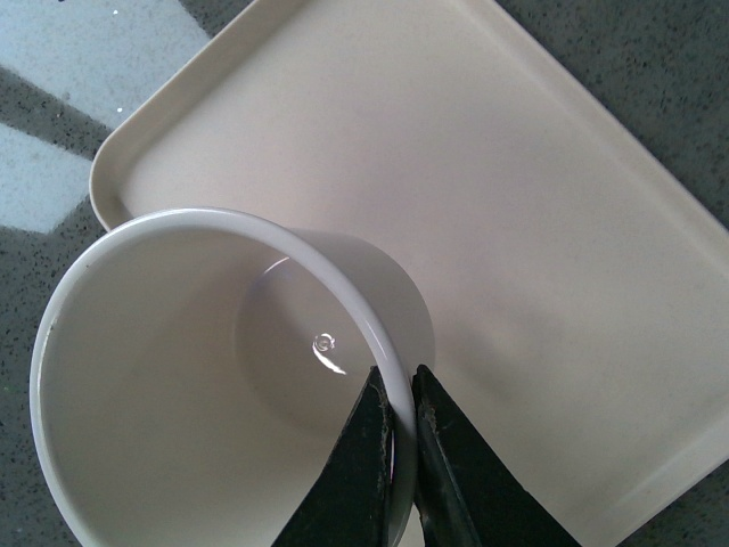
Prompt: Checking: how far is pixel (240, 145) from my camera right now?
Response: Roughly 236 millimeters

Prompt: Locate a plate and estimate the distance from the camera (mm).
Response: (535, 205), 217 millimeters

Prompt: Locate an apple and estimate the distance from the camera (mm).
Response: I can't spot any apple.

Prompt: Pixel (429, 476) from pixel (488, 243), distance?
Response: Roughly 160 millimeters

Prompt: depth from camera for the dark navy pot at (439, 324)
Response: This image doesn't seem to have a dark navy pot in it.

Prompt: Which is nearest the camera out of the mug at (183, 389) and pixel (136, 245)?
Response: Pixel (136, 245)

